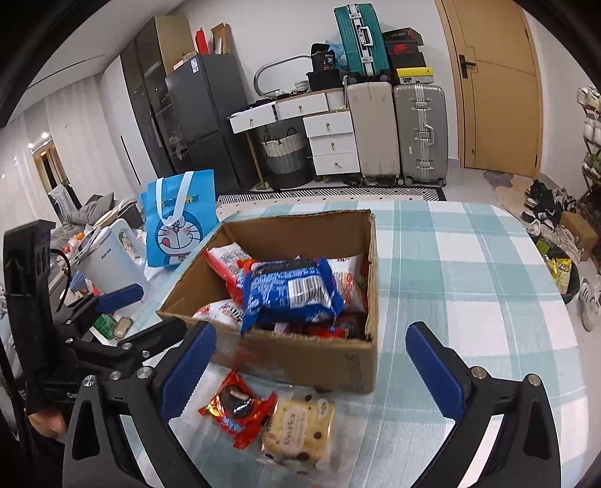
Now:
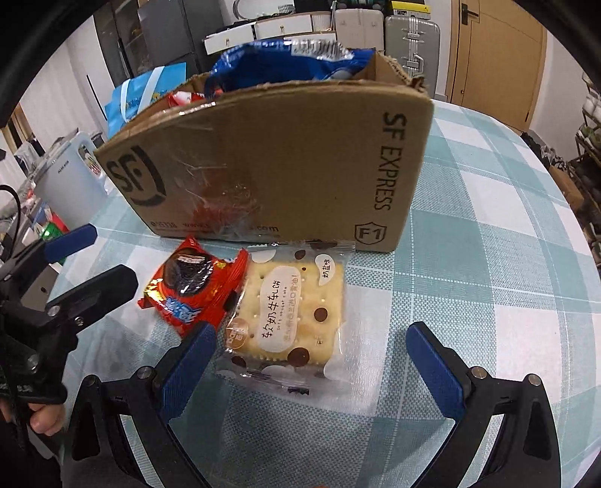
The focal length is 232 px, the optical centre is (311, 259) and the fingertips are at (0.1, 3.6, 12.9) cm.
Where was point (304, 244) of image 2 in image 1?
[311, 388]
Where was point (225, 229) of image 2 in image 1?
[259, 372]
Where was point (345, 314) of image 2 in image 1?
[333, 434]
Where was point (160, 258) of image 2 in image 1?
[213, 379]
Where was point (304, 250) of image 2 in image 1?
[311, 394]
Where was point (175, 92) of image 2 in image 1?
[210, 247]
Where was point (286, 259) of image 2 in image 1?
[299, 400]
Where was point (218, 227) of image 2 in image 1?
[254, 370]
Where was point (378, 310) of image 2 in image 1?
[356, 431]
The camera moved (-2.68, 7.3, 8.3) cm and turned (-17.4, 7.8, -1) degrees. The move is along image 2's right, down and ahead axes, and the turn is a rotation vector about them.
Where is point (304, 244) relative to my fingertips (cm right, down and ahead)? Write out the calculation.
In image 1: (311, 388)
Lens distortion: too large to triangulate
Depth ≈ 15.0 cm
Right of the camera = (x − centre x) × depth / focal length = (304 − 311) × 15.0 / 232 = -0.5 cm
Down from the camera = (y − centre y) × depth / focal length = (244 − 259) × 15.0 / 232 = -1.0 cm
Offset = (right, down, depth) − fingertips = (-0.5, -1.0, 15.0) − (0.1, 3.6, 12.9) = (-0.6, -4.6, 2.1) cm
Would closing now pinch that exact spot? no
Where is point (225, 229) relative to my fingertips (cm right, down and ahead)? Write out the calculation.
In image 1: (259, 372)
Lens distortion: too large to triangulate
Depth ≈ 15.8 cm
Right of the camera ≈ -6.2 cm
Down from the camera ≈ -2.2 cm
Offset = (right, down, depth) − fingertips = (-6.2, -2.2, 15.8) − (0.1, 3.6, 12.9) = (-6.3, -5.8, 2.9) cm
Would closing now pinch that exact spot? no
